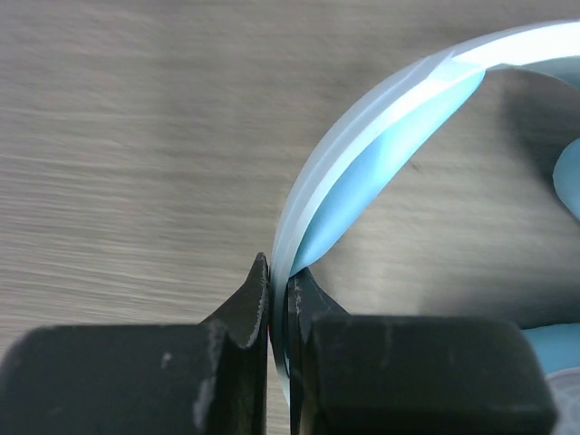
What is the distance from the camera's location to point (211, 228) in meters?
0.189

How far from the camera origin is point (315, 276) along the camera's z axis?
0.624ft

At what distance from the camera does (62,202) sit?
7.62 inches

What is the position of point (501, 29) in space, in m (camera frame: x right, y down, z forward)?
(0.091, -0.082, 0.152)

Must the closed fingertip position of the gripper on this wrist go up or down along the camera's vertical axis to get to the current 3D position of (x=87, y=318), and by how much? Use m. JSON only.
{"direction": "down", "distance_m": 0.041}

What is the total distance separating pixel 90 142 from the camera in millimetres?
183

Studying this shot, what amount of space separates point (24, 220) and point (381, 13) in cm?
21.6

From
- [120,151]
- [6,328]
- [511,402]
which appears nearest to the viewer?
[511,402]

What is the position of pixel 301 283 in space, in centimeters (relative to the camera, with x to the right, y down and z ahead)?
(0.3, 2.0, 11.2)

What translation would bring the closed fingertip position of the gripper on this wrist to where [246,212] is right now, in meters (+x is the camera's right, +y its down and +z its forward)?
(-0.020, -0.022, 0.035)

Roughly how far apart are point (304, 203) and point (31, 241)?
0.589 ft

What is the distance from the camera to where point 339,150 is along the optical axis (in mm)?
104

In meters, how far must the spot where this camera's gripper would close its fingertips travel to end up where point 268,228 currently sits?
0.040

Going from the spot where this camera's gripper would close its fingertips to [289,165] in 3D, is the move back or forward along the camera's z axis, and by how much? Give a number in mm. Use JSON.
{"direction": "forward", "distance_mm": 27}

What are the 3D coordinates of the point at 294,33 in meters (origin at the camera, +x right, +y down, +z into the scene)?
(0.001, -0.085, 0.160)

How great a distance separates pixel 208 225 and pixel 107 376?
16.0cm

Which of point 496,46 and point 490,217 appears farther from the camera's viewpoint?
point 490,217

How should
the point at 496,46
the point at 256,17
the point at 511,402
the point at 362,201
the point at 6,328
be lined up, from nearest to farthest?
1. the point at 511,402
2. the point at 496,46
3. the point at 362,201
4. the point at 256,17
5. the point at 6,328

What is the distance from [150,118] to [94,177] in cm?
4.6

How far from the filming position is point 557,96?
0.157 metres

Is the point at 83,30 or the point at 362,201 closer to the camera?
the point at 362,201

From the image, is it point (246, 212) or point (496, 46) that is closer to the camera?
point (496, 46)

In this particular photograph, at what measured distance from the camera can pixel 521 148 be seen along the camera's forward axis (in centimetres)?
16.4

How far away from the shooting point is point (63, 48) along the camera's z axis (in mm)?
172

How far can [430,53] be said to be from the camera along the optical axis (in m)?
0.157

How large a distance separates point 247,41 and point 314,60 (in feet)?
0.106
